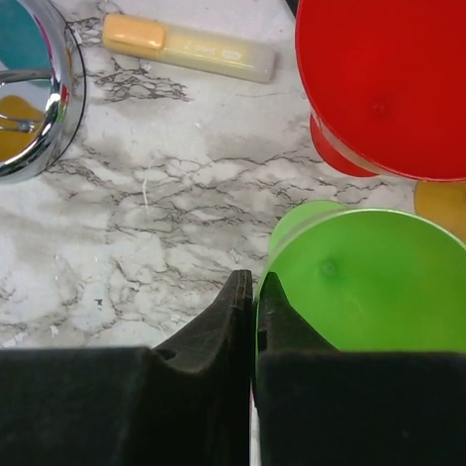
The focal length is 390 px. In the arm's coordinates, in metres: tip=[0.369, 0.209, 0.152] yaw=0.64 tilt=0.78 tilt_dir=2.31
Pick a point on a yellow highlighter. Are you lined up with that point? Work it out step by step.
Yellow highlighter: pixel (134, 36)
Where the gripper would land if lowered vertically: (282, 240)
Gap right in the picture ≈ -0.095 m
Gap up in the picture ≈ 0.140 m
Picture right, in the arm's axes = (cos(yaw), sin(yaw)) = (cos(0.64), sin(0.64)) = (0.802, 0.597)
Picture up, in the arm's axes = (-sin(yaw), cos(yaw)) = (-0.597, 0.802)
Move = gap right × picture right + gap up × picture up = -0.095 × (0.802, 0.597) + 0.140 × (-0.597, 0.802) = (-0.160, 0.056) m
Goal = tip + move = (0.369, 0.209) + (-0.160, 0.056) = (0.209, 0.265) m
Distance to move = √((-0.160)² + 0.056²) = 0.170 m
Lined up (within 0.02 m)? 0.170 ≥ 0.02, so no
